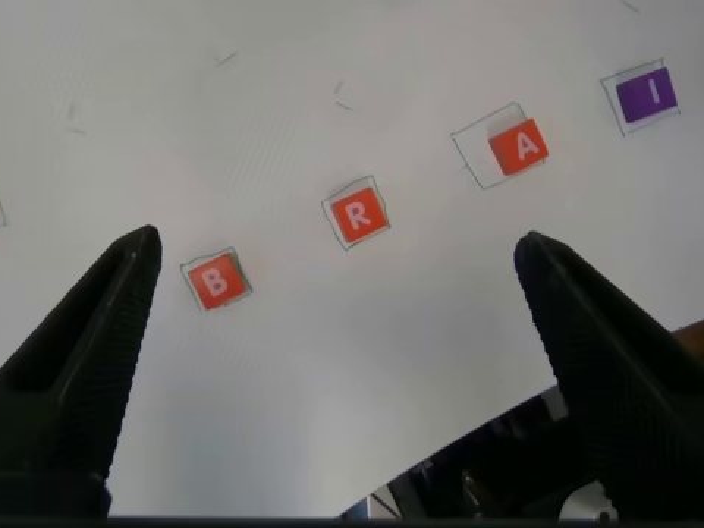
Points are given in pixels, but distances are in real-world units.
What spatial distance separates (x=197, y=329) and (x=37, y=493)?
0.906 ft

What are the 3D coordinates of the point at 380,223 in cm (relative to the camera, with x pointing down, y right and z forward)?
(-2.8, 1.9, 33.0)

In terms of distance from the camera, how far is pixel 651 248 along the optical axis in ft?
1.27

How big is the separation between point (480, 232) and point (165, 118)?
0.24 m

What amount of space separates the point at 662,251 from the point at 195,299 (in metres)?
0.35

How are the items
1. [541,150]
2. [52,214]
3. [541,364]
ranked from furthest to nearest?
[541,364], [541,150], [52,214]

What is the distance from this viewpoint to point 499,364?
1.209 feet

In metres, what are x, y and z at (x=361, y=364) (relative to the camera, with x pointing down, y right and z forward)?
(0.073, 0.006, 0.348)

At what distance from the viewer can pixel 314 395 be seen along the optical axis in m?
0.34

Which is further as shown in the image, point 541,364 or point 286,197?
point 541,364

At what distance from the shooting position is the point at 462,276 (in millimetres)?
359

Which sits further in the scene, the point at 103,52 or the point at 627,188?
the point at 627,188

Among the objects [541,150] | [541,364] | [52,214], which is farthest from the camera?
[541,364]

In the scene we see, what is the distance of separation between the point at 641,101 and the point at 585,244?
0.11 meters

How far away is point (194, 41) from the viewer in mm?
313

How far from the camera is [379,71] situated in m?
0.34

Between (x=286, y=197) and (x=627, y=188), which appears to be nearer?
(x=286, y=197)

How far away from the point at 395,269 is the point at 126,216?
19.3 centimetres

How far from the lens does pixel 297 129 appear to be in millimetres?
330

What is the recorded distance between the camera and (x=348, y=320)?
34.5 centimetres

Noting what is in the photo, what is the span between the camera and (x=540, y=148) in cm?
34.9

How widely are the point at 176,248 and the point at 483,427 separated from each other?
0.859 feet

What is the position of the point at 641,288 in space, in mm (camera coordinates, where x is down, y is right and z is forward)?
(18, 219, 386)
